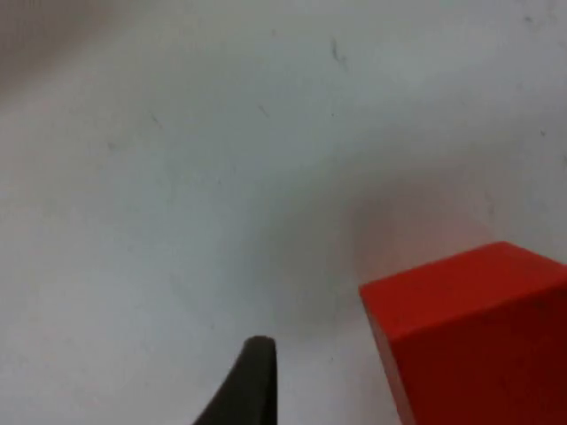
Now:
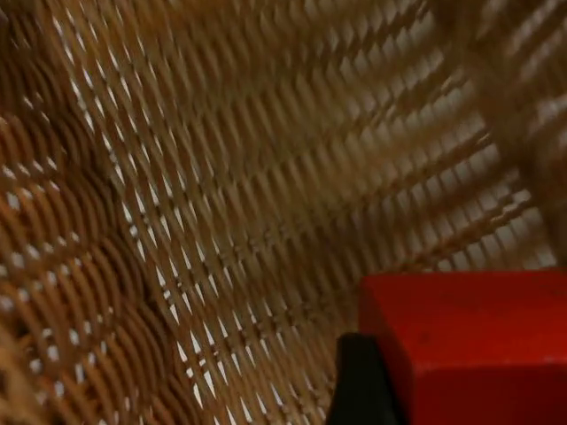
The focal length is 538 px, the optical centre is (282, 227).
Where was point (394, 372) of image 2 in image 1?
on the gripper
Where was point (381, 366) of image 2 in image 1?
on the gripper
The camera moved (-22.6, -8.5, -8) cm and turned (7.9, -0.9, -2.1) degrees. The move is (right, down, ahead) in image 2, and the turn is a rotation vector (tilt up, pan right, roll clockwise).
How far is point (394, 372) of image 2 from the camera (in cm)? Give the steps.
Match in image 1: it moves with the camera, so can't triangulate
Depth by eye ≈ 10.1 cm
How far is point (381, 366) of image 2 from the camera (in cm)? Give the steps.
Match in image 1: it moves with the camera, so can't triangulate
Depth by eye ≈ 9.9 cm
